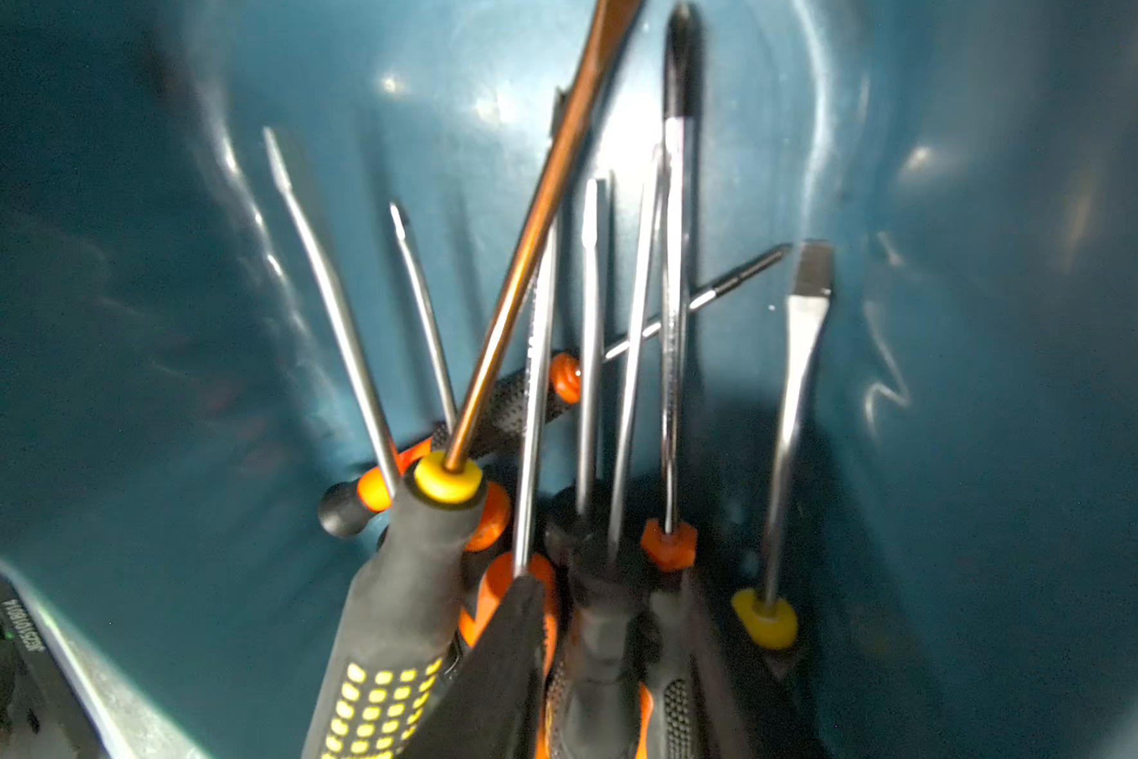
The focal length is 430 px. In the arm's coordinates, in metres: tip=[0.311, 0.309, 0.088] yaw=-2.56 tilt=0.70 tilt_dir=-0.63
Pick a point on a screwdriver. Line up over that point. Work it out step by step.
Screwdriver: pixel (765, 612)
Where the gripper would land: (619, 598)
Error right in the image ~ 0.034 m
Error up in the image ~ -0.005 m
Image right, in the arm's axes = (cos(yaw), sin(yaw)) = (cos(-2.56), sin(-2.56)) = (-0.836, -0.549)
Image up, in the arm's axes = (-sin(yaw), cos(yaw)) = (0.549, -0.836)
Move = error right * image right + error up * image up = 0.034 * (-0.836, -0.549) + (-0.005) * (0.549, -0.836) = (-0.031, -0.014) m
Target = tip + move = (0.311, 0.309) + (-0.031, -0.014) = (0.280, 0.295) m
Length of the move = sqrt((-0.031)**2 + (-0.014)**2) = 0.034 m
Lined up already (within 0.02 m)? 0.034 >= 0.02, so no
